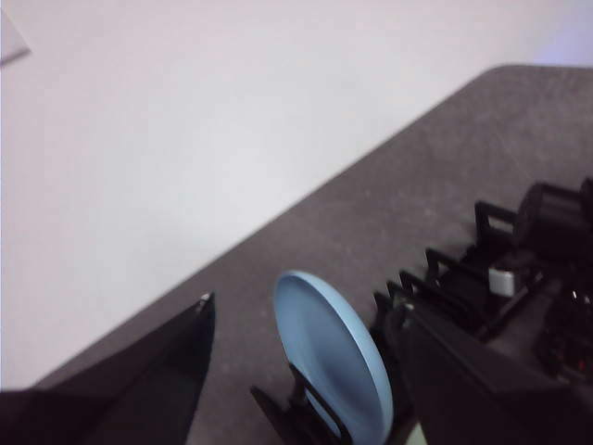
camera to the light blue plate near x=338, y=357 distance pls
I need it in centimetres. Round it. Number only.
47
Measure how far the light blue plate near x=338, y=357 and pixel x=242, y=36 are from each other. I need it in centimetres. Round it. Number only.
55
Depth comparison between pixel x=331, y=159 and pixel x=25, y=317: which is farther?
pixel x=331, y=159
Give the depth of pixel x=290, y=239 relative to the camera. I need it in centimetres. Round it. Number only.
82
